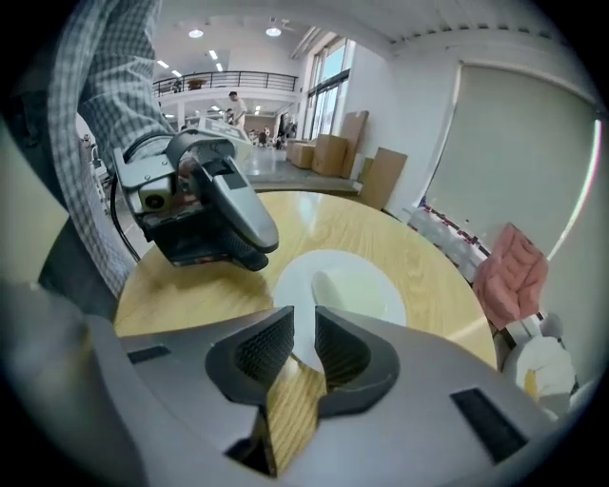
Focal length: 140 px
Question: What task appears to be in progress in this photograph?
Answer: Grippers appear to be in use to handle a pale item on a plate.

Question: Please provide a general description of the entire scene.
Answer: A light wooden table holding a white plate with a pale item on it stands in a bright, spacious interior. A gripper device is at the left beside a person's checkered sleeve, and another gripper's dark jaws fill the foreground. Cardboard boxes, a tall window, an upper-level railing and a pink seat are visible in the background.

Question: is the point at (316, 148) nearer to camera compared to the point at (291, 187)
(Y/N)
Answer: N

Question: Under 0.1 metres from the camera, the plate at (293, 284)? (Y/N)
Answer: N

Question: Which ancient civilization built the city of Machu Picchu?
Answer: None; the Inca built it in the 15th century.

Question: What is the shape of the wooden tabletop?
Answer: The wooden tabletop is round.

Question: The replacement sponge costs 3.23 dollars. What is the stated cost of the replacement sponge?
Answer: The replacement sponge costs 3.23 dollars.

